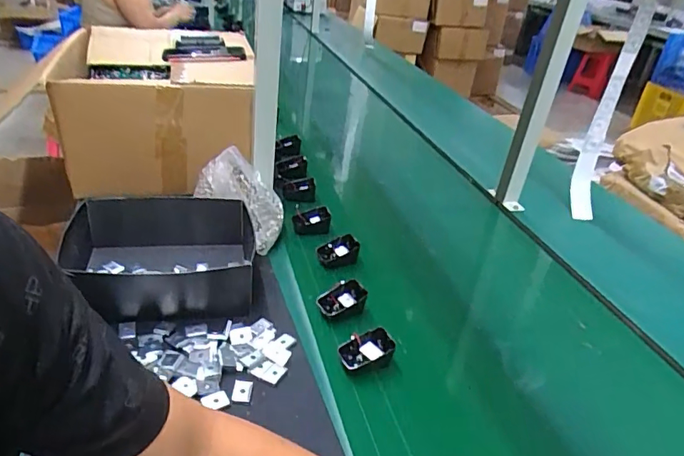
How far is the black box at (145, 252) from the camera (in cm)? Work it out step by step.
Endpoints: (57, 260), (255, 253)
Actual span ≈ 28.4 cm
Span in the image = √((255 − 57)² + (260 − 253)²) = 198 px
Focal length ≈ 500 px
Depth = focal length × actual span / span in the image = 500 × 28.4 / 198 = 71.7 cm
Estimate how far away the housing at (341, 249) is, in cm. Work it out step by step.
Endpoints: (316, 251), (359, 251)
Actual span ≈ 7.4 cm
Span in the image = 359 − 316 = 43 px
Depth = focal length × actual span / span in the image = 500 × 7.4 / 43 = 86.0 cm
